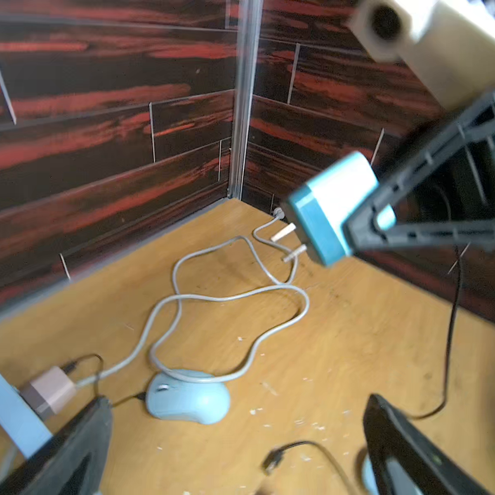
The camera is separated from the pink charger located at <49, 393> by 0.332 metres.
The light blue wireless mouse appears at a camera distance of 0.347 metres.
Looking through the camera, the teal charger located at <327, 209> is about 0.134 metres away.
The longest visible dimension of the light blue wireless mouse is 0.112 metres.
